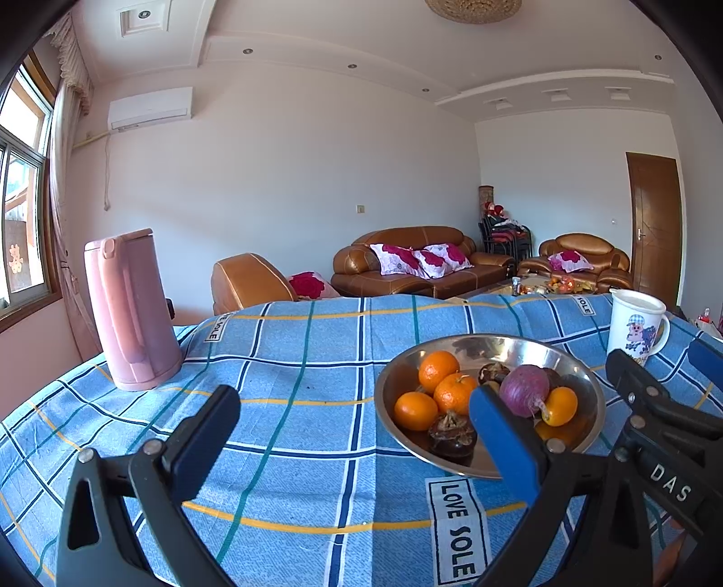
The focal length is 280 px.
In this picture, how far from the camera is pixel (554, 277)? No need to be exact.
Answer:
1.8 m
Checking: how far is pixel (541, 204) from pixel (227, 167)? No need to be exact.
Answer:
4.1 m
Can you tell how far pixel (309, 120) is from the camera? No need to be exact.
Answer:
2.3 m
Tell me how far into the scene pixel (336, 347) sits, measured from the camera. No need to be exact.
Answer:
0.4 m
